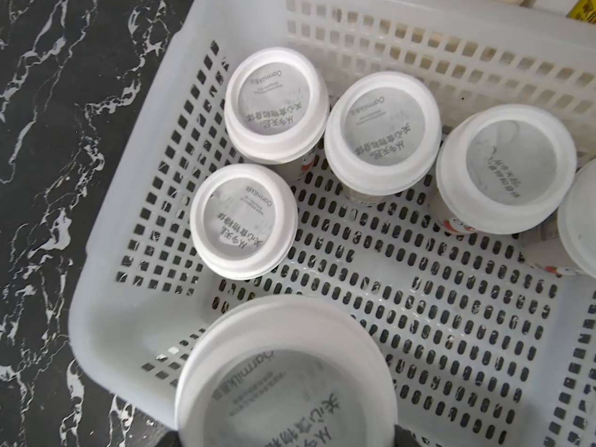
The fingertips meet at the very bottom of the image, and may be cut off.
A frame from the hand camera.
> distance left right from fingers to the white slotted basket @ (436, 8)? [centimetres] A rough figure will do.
Right: 8 cm.
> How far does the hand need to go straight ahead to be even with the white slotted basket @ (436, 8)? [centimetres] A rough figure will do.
Approx. 16 cm.
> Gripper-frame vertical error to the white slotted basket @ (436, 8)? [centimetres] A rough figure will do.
Up: 13 cm.
